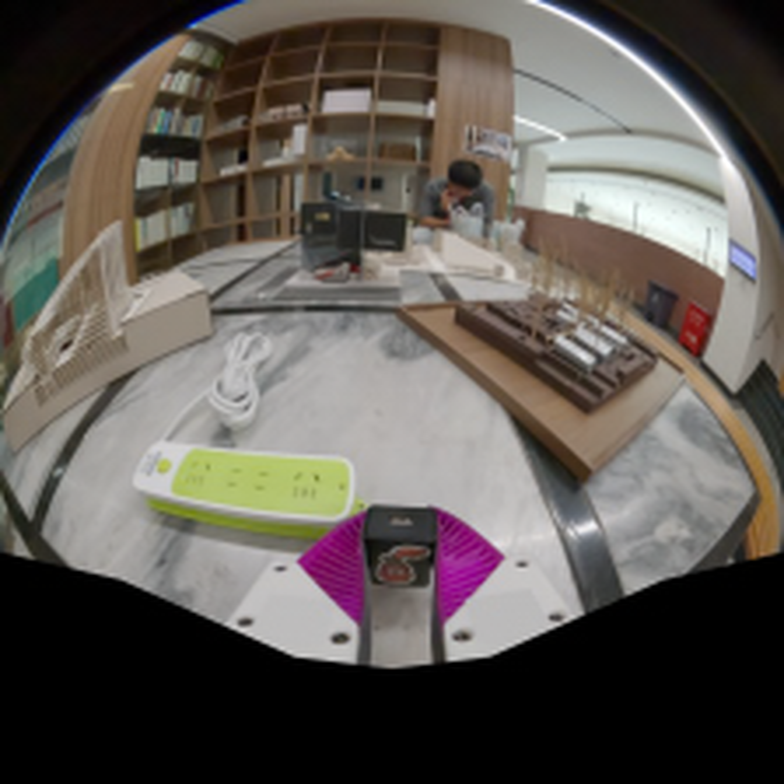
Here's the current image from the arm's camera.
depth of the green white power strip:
19.8 cm
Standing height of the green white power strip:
3.1 cm
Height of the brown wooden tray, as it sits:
2.2 cm
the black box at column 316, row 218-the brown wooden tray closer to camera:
The brown wooden tray
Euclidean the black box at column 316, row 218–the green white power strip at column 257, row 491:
76.7 cm
